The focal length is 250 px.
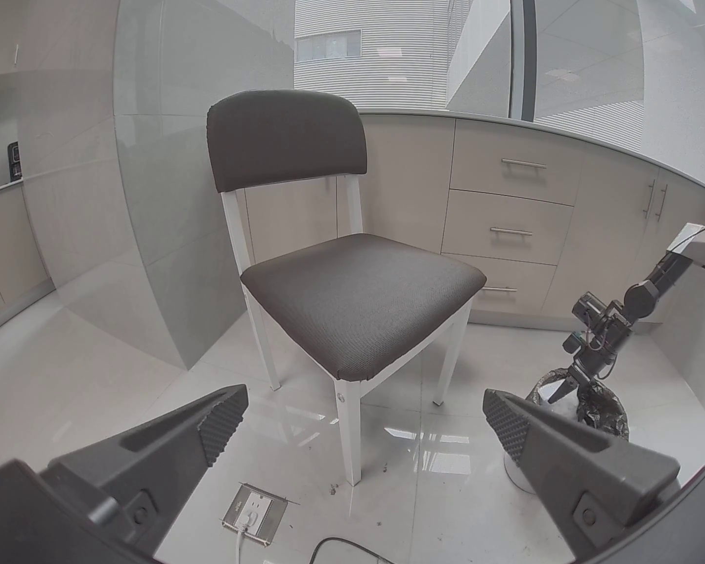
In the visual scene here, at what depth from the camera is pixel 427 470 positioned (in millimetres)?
529

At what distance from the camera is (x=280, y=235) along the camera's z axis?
3.193 feet

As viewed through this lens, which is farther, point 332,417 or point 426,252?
point 332,417

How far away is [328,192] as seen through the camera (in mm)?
844

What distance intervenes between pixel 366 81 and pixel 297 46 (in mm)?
456

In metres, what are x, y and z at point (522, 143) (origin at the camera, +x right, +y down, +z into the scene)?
(0.523, -0.419, 0.614)

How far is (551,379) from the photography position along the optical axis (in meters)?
0.46

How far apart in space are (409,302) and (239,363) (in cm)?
71.6

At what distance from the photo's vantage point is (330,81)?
3.656ft

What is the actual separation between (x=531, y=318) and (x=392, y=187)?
0.81 m

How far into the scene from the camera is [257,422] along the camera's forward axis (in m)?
0.65

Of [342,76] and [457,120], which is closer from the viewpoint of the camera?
[457,120]

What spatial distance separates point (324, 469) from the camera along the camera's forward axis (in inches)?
21.27

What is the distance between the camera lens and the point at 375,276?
1.485 ft

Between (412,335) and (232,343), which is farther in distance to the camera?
(232,343)

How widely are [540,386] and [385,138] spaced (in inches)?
31.18

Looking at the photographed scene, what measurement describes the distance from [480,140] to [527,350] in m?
0.80

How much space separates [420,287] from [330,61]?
136.3 cm

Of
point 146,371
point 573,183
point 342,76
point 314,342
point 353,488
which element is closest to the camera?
point 314,342

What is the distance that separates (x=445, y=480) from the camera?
499 millimetres

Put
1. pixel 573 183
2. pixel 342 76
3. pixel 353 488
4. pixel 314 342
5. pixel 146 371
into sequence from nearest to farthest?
pixel 314 342, pixel 353 488, pixel 573 183, pixel 146 371, pixel 342 76

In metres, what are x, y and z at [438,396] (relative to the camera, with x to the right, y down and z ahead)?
(0.246, 0.332, 0.677)

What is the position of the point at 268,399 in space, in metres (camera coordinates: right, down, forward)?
(-0.258, 0.359, 0.720)
